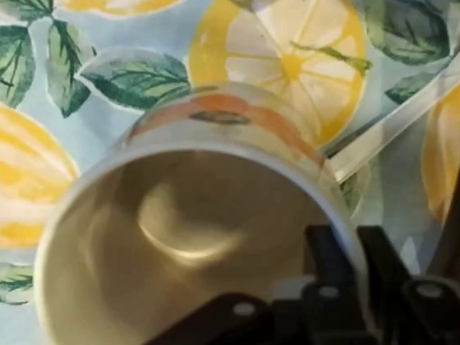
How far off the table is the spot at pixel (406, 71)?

0 millimeters

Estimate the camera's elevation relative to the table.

258 millimeters

